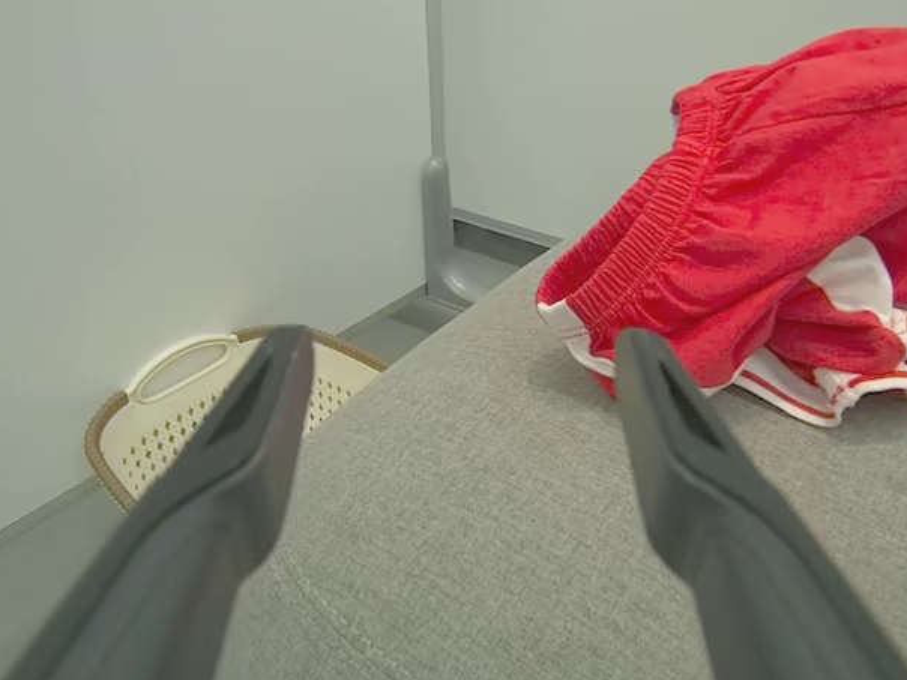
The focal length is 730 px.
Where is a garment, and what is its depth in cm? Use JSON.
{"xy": [847, 201], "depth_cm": 26.8}
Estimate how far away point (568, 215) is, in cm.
105.3
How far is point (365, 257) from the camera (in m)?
0.860
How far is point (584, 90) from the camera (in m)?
0.951
